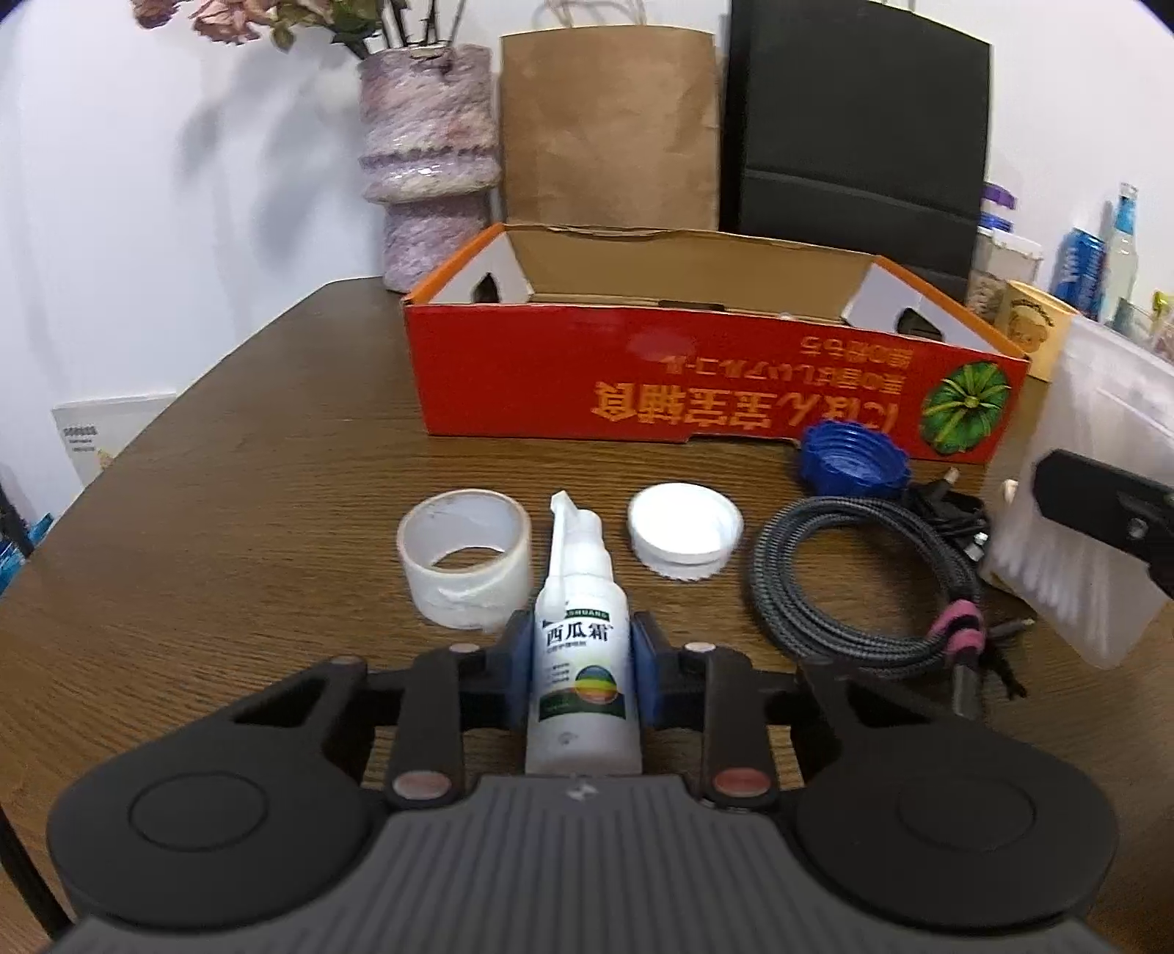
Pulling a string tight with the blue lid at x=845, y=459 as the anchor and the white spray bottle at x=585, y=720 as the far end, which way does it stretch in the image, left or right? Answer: left
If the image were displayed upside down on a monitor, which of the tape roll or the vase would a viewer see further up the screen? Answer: the tape roll
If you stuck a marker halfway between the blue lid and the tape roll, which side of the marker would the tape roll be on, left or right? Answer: left
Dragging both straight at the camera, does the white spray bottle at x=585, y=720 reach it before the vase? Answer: yes
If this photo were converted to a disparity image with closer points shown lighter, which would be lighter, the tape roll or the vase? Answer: the tape roll
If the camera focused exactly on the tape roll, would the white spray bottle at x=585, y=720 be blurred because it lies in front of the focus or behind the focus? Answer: in front of the focus
